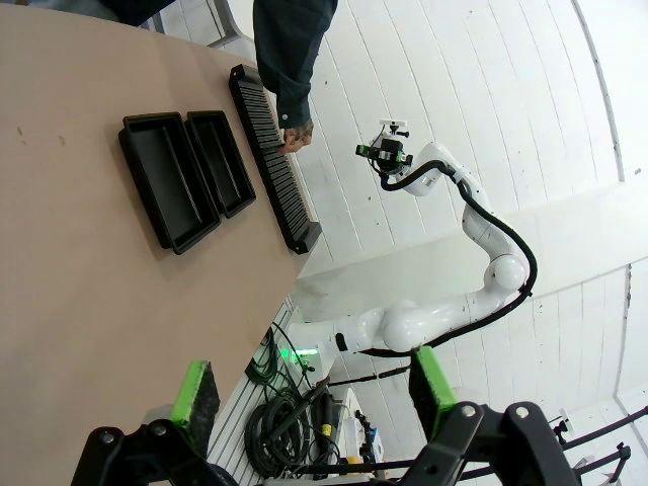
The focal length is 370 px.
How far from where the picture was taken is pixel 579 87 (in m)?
1.62

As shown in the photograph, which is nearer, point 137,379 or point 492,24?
point 137,379

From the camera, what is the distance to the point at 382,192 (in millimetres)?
2024

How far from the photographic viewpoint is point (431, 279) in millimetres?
2076

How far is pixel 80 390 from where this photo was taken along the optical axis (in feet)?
0.89

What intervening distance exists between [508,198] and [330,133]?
1091 mm

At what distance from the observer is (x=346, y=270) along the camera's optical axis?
7.054ft

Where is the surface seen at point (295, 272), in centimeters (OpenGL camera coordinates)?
(-7.0, -6.0, -88.5)

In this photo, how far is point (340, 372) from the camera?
7.944ft

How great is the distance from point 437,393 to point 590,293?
2.64m

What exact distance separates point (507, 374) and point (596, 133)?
1.77 meters

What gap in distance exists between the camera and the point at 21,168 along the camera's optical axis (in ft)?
0.84

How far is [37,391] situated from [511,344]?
2617 mm

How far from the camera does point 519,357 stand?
2.29m

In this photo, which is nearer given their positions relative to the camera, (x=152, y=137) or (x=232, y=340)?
(x=152, y=137)

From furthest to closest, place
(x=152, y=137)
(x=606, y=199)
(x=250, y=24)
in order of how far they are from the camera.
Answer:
(x=606, y=199) > (x=250, y=24) > (x=152, y=137)

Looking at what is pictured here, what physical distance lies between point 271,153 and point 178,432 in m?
0.84

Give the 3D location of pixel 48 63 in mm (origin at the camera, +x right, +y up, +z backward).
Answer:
(-313, 209, -290)

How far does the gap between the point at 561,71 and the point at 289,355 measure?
6.791 feet

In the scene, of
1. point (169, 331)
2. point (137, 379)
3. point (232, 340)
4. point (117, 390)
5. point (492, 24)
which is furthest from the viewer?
point (492, 24)

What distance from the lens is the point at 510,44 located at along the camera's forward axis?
162.3 cm

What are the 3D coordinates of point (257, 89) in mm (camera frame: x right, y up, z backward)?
(-173, 414, -885)
